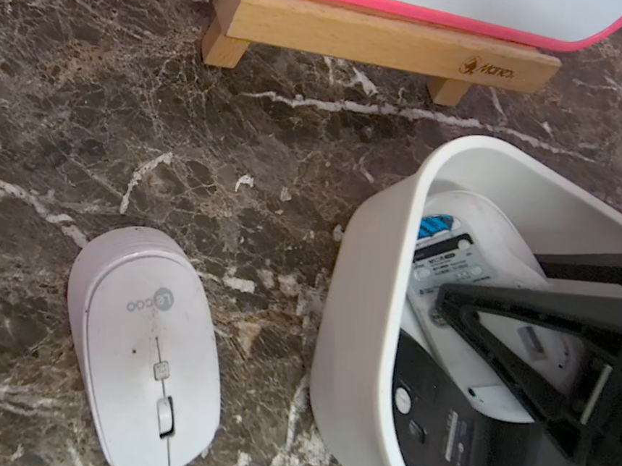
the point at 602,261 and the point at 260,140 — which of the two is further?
the point at 602,261

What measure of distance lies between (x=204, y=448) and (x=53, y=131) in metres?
0.155

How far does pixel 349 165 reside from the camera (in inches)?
11.78

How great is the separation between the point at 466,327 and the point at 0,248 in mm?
215

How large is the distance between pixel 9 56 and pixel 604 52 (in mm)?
438

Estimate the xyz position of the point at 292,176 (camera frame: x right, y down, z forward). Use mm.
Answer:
(-12, -29, 275)

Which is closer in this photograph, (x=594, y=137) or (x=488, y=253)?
(x=488, y=253)

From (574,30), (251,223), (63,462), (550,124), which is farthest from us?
(550,124)

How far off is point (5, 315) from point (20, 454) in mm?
54

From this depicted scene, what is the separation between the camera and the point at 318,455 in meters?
0.254

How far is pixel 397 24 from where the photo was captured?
248 millimetres

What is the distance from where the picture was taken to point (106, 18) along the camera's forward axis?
0.228 m

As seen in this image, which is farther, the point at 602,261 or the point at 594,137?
the point at 594,137

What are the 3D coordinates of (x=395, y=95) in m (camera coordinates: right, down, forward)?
(0.046, -0.079, 0.329)

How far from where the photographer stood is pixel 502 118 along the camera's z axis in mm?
378

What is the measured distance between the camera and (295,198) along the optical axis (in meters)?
0.273

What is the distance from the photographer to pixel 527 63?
29.8 cm

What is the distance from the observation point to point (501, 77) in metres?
0.299

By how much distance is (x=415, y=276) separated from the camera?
0.878 feet

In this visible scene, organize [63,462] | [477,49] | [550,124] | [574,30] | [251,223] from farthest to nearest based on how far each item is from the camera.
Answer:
[550,124] → [574,30] → [477,49] → [251,223] → [63,462]

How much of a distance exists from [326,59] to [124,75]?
0.126 m

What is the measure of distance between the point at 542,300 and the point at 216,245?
14.2 cm

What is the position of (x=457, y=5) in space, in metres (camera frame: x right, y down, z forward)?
(0.067, -0.107, 0.276)
